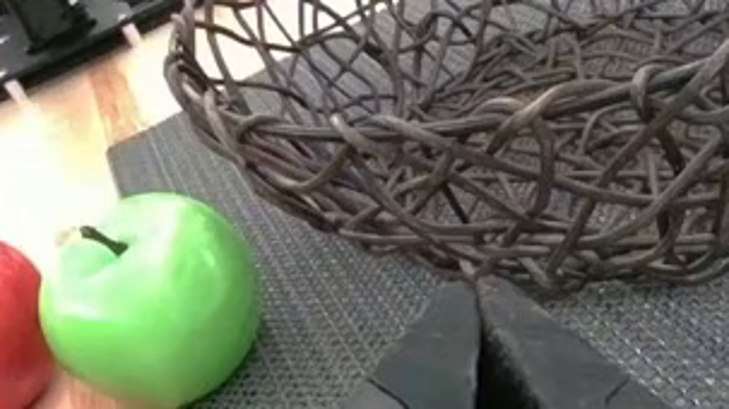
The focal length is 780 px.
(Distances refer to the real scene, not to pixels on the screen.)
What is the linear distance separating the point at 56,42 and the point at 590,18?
467 millimetres

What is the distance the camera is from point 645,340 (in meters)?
0.245

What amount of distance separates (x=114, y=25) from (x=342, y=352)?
0.490 metres

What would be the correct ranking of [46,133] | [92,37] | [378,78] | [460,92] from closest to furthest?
[460,92], [378,78], [46,133], [92,37]

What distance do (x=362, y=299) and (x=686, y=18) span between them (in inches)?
8.19

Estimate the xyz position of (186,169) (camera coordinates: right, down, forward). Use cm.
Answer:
(-9.8, -1.9, 43.7)

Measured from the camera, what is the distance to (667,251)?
24.2 cm

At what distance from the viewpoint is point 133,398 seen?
0.929 feet

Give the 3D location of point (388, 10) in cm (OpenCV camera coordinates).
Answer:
(1.6, -12.4, 49.7)

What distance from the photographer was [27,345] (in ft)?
1.024

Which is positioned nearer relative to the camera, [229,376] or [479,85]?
[229,376]

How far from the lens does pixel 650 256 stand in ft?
0.813

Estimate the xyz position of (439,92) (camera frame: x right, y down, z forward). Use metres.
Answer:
(0.039, -0.058, 0.402)

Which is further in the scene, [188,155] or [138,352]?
[188,155]

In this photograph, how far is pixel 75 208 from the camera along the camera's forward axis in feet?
1.530

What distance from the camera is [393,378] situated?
7.6 cm

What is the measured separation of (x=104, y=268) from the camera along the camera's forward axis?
280 mm

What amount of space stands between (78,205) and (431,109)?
8.68 inches

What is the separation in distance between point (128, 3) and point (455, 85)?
0.430 m

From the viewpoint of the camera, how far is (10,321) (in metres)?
0.307

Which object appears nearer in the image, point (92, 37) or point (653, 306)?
point (653, 306)

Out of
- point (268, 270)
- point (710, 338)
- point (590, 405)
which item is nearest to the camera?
point (590, 405)

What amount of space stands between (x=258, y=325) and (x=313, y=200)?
0.247ft
